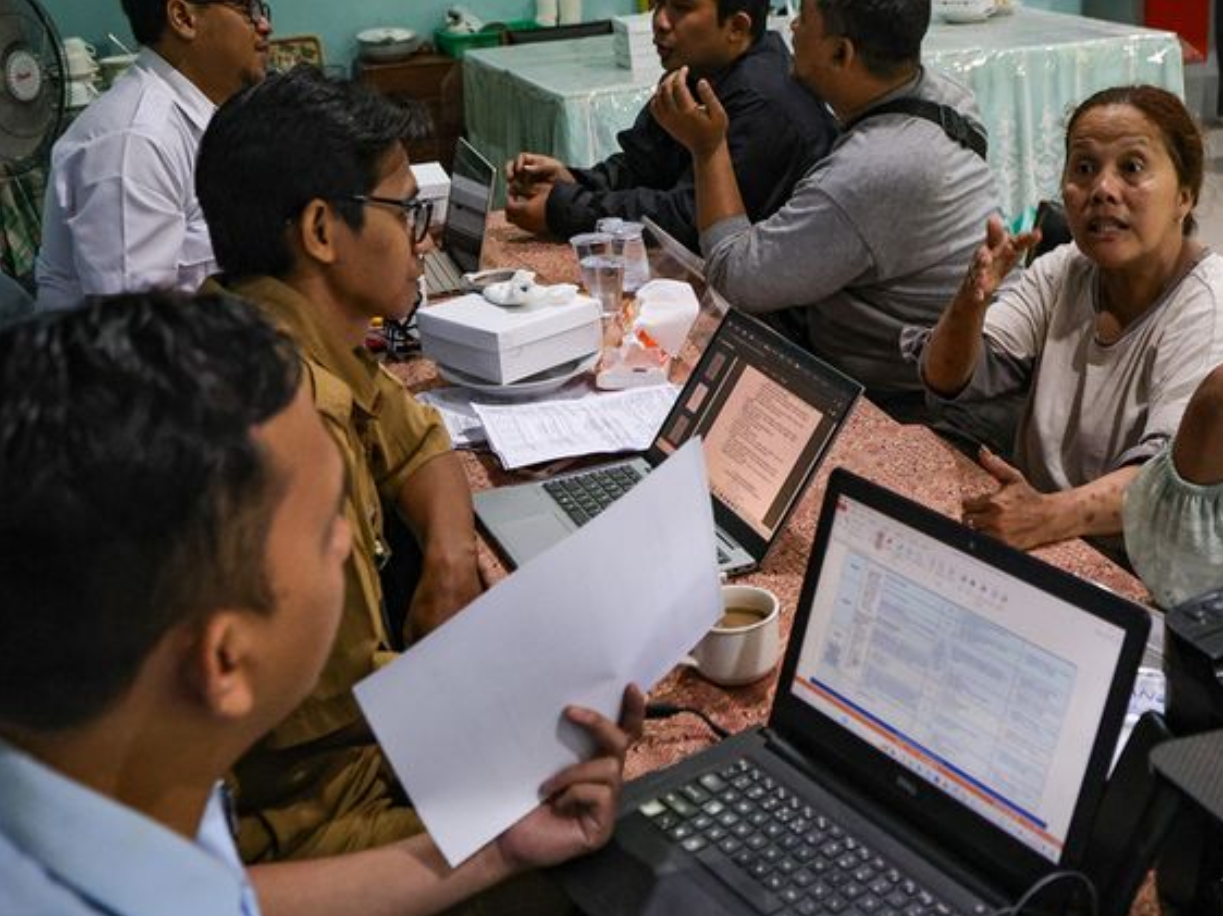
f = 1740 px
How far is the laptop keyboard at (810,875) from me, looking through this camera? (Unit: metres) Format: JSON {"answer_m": 1.139}
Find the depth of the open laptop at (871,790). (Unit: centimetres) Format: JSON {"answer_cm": 119.5}
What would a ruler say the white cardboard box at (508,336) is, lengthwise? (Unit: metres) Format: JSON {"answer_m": 0.201}
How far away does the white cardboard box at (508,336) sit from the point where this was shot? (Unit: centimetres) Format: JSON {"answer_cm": 190.5}
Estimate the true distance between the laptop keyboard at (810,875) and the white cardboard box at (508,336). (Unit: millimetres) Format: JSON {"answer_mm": 932}
